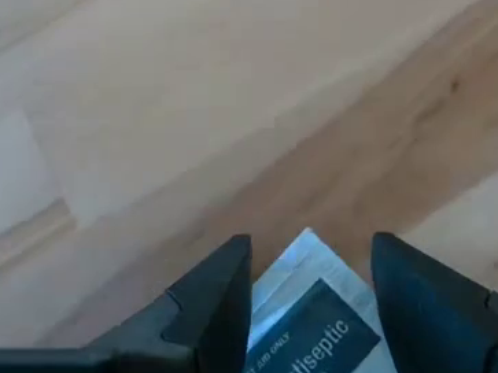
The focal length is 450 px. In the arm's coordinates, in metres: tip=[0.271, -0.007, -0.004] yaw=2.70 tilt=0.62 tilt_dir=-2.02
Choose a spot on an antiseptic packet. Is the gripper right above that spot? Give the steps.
Antiseptic packet: at (302, 333)
Where the gripper would land: (318, 258)
Error right in the image ≈ -0.005 m
Error up in the image ≈ -0.018 m
Image right, in the arm's axes = (cos(yaw), sin(yaw)) = (cos(2.70), sin(2.70)) = (-0.904, 0.427)
Image up, in the arm's axes = (-sin(yaw), cos(yaw)) = (-0.427, -0.904)
Move = error right × image right + error up × image up = -0.005 × (-0.904, 0.427) + (-0.018) × (-0.427, -0.904) = (0.012, 0.014) m
Goal = tip + move = (0.271, -0.007) + (0.012, 0.014) = (0.283, 0.007) m
Distance to move = √(0.012² + 0.014²) = 0.018 m
Lined up (within 0.02 m)? 0.018 < 0.02, so yes
